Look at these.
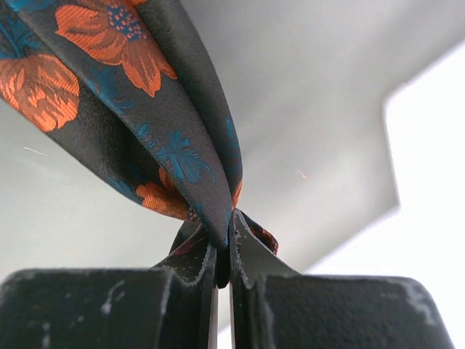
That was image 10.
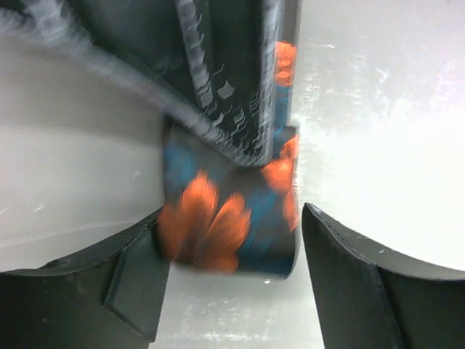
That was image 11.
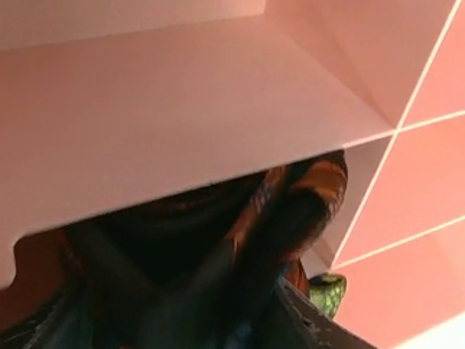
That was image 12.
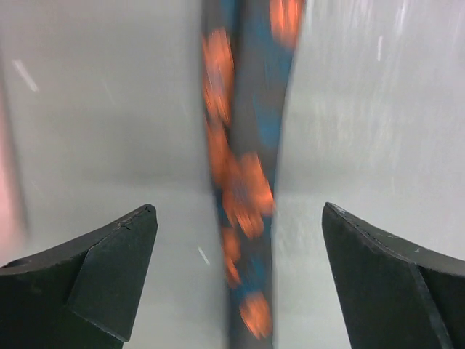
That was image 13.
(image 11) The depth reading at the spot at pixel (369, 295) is 7.2 cm.
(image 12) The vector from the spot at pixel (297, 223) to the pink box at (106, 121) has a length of 5.3 cm.
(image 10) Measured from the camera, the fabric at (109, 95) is 9.8 cm away.
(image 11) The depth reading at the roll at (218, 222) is 11.4 cm.
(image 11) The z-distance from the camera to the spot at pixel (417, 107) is 16.5 cm.
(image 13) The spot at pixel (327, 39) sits 16.3 cm from the camera.
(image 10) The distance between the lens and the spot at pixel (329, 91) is 18.7 cm.
